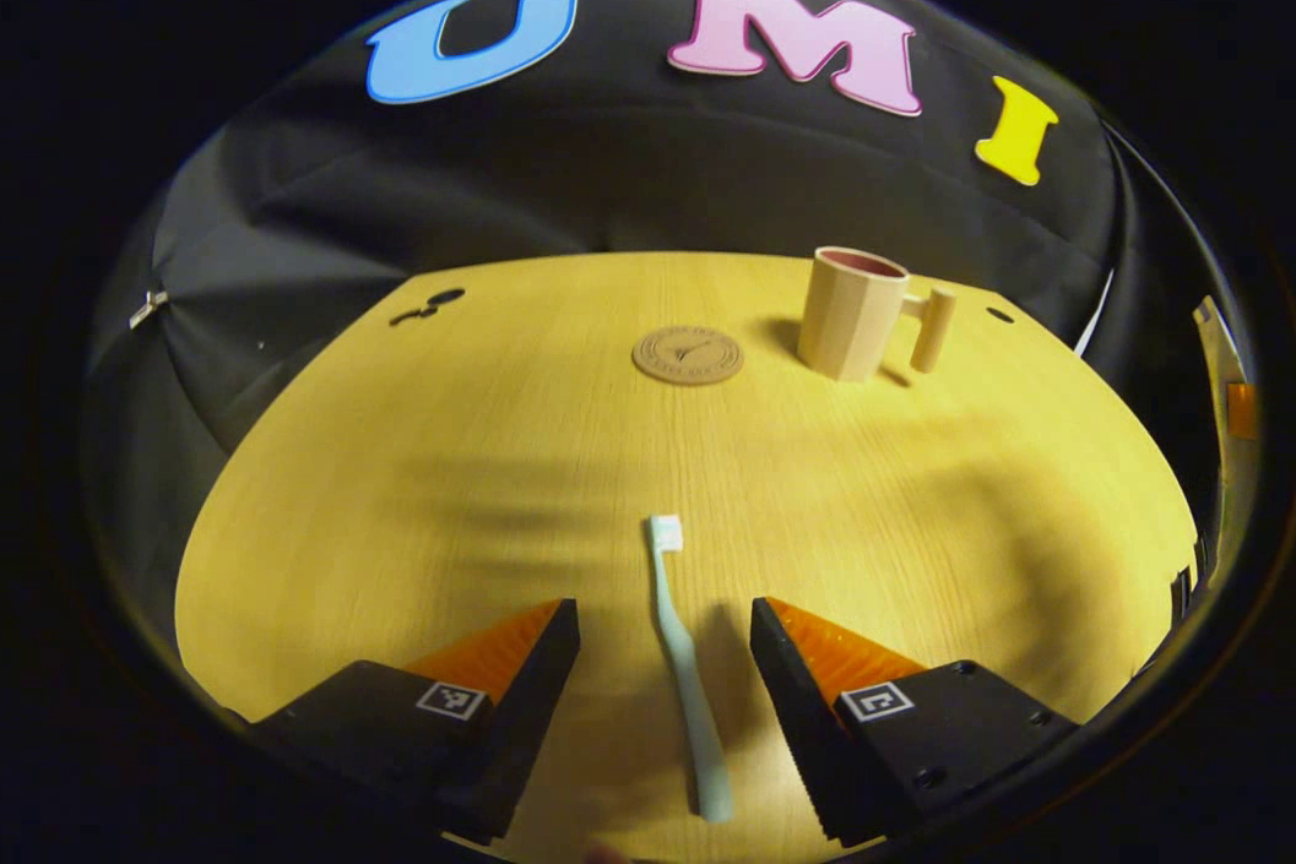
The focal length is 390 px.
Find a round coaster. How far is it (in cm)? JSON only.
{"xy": [693, 357], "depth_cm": 31.5}
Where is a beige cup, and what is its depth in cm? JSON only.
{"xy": [856, 302], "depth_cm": 23.7}
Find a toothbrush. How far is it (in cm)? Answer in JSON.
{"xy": [665, 534], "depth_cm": 18.3}
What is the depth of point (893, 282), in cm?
21.7
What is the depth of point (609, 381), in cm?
29.3
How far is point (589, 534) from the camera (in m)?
0.189
